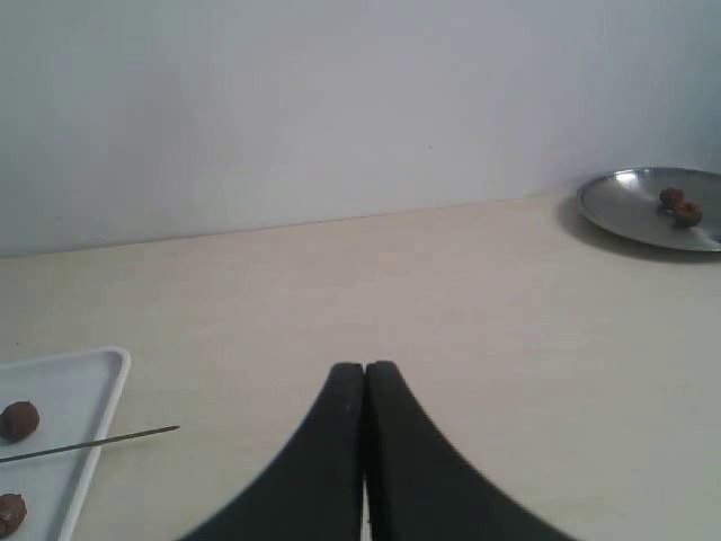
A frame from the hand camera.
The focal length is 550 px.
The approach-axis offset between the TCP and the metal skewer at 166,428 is 23.5 cm.
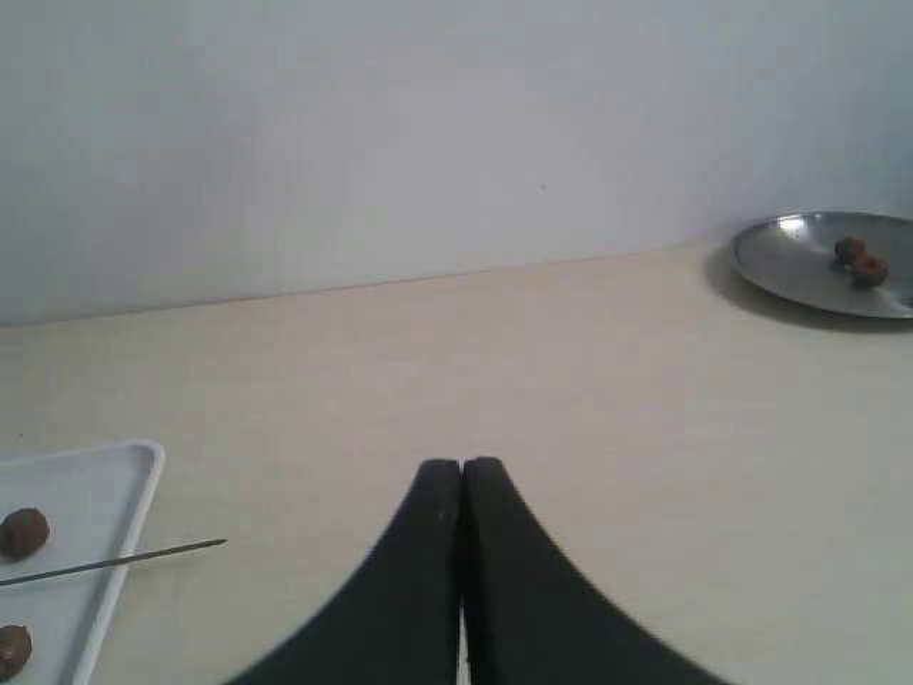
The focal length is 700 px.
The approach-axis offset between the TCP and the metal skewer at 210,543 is 23.6 cm.
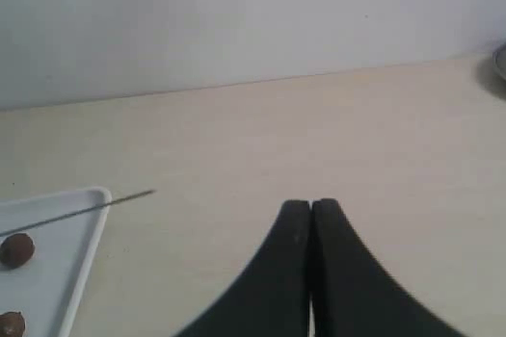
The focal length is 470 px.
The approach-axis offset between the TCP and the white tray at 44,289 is 20.9 cm.
